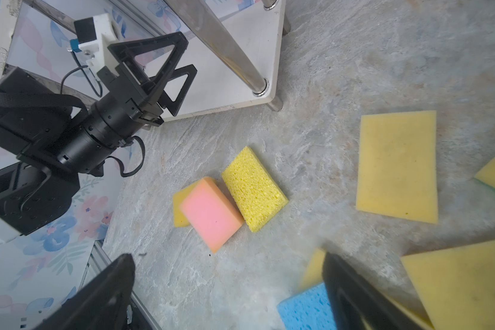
<question>Judging from the image, how far is the pale sponge located at (212, 215) from the blue sponge located at (304, 310)? Reply in plain English.</question>
<answer>The 3D distance between the pale sponge located at (212, 215) and the blue sponge located at (304, 310) comes to 17.5 centimeters.</answer>
<question>need width of the bright yellow sponge located at (260, 199)
Reply in plain English.</question>
<answer>The breadth of the bright yellow sponge located at (260, 199) is about 7.6 centimeters.</answer>
<question>What's the minimum gripper opening that fits around the pale sponge located at (212, 215)? Reply in plain English.</question>
<answer>Measured across, the pale sponge located at (212, 215) comes to 9.8 centimeters.</answer>
<question>what length is the bright yellow sponge located at (260, 199)
Reply in plain English.</question>
<answer>End to end, the bright yellow sponge located at (260, 199) spans about 12.0 centimeters.</answer>
